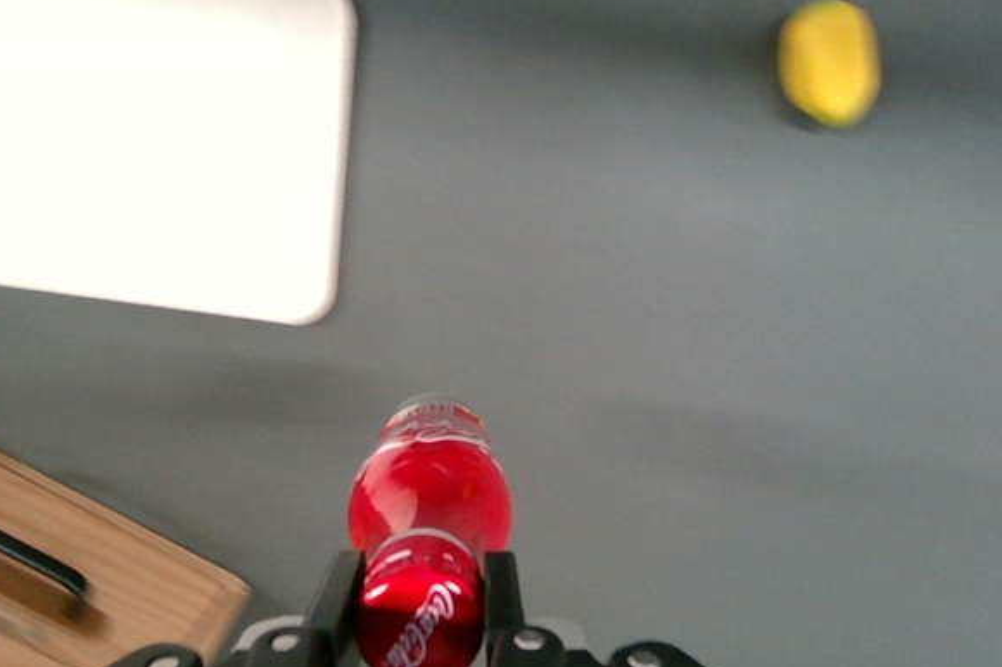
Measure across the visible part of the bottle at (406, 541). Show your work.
Real span ≈ 4.2 cm
Opposite edges: (351, 541), (507, 541)
Span in the image = 507 − 351 = 156 px
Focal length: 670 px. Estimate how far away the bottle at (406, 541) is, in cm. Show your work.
Depth = focal length × real span / span in the image = 670 × 4.2 / 156 = 18.0 cm
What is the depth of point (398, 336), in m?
0.560
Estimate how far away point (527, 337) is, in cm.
55.8
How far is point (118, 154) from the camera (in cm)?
52.3
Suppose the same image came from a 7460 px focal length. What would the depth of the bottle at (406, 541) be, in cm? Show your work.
Depth = focal length × real span / span in the image = 7460 × 4.2 / 156 = 200.8 cm
